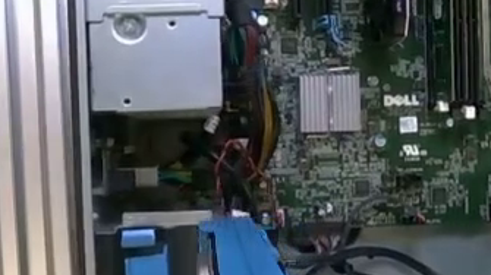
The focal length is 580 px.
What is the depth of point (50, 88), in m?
0.457
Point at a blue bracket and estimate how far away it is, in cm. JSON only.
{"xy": [142, 246], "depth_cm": 29.4}
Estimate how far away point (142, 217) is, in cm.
29.3
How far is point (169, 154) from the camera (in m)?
0.411
